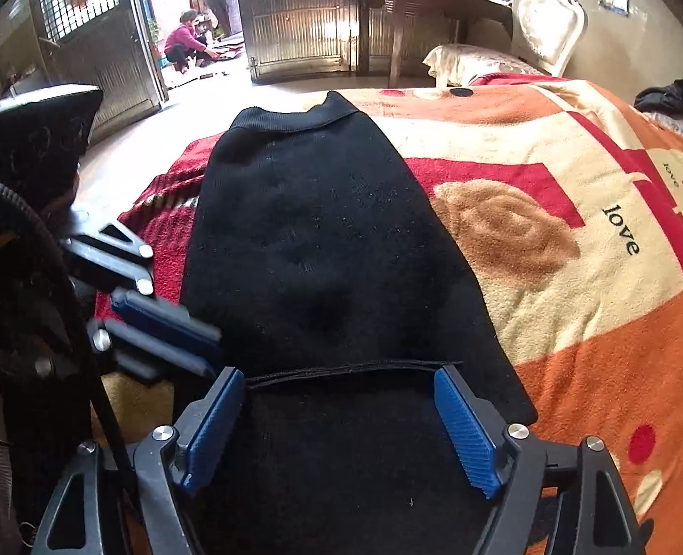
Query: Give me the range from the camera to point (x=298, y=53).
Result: 178.1 centimetres.
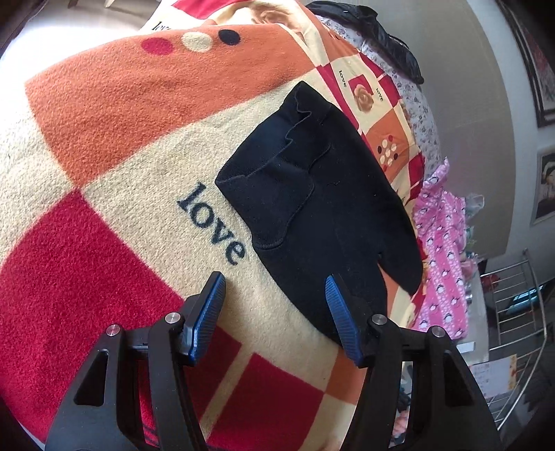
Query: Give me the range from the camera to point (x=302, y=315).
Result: 17.5 centimetres.
